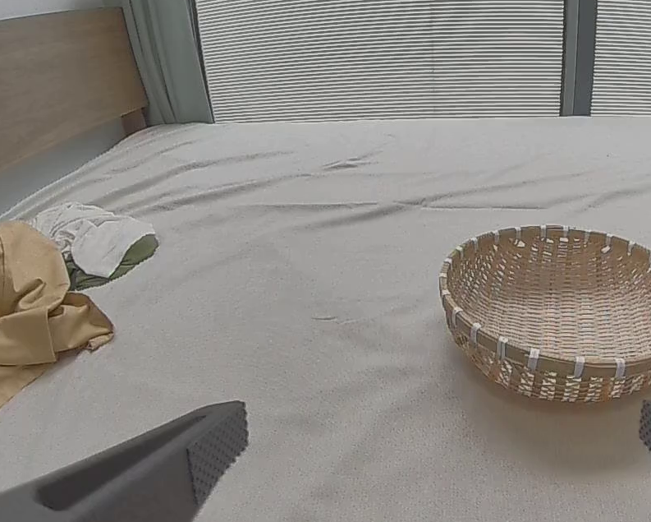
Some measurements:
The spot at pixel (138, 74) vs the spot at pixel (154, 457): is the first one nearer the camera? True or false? False
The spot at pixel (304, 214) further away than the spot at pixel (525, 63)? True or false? False
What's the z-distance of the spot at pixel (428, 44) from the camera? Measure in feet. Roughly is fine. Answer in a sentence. Measured from the camera, the spot at pixel (428, 44) is 4 ft away.
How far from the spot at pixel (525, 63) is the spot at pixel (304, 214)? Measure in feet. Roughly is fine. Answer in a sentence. Measured point to point, the spot at pixel (304, 214) and the spot at pixel (525, 63) are 3 ft apart.
